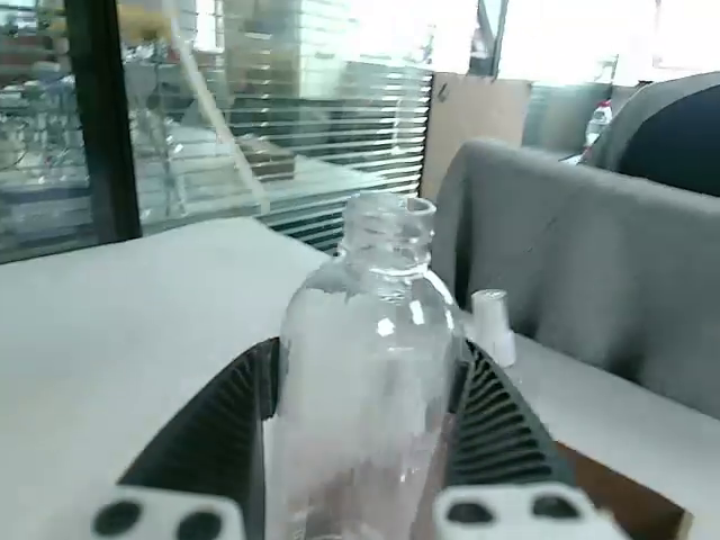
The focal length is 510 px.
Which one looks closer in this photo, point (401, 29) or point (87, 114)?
point (87, 114)

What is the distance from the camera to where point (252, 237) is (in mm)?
698

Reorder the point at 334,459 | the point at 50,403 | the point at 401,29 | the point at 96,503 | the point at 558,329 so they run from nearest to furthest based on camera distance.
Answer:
the point at 96,503
the point at 334,459
the point at 50,403
the point at 558,329
the point at 401,29

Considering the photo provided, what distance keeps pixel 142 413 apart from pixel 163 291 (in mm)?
192

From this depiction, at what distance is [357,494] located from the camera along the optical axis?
5.17 inches

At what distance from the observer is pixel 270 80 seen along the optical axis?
0.881 meters

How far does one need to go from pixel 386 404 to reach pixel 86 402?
341mm

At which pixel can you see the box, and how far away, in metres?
(630, 495), 0.298 metres

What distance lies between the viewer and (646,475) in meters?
0.370

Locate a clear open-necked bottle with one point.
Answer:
[371, 315]

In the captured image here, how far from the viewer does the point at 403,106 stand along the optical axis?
1.153 metres

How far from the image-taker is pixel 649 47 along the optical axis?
2.140 m

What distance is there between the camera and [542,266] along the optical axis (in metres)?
0.511

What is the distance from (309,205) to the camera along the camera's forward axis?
3.381 ft

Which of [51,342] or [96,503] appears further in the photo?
[51,342]

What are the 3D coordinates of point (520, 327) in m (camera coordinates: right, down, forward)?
(0.163, 0.063, 0.553)

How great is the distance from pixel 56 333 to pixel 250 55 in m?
0.566

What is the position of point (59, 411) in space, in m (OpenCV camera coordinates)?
(-0.224, 0.101, 0.366)

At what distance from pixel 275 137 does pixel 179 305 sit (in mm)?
495
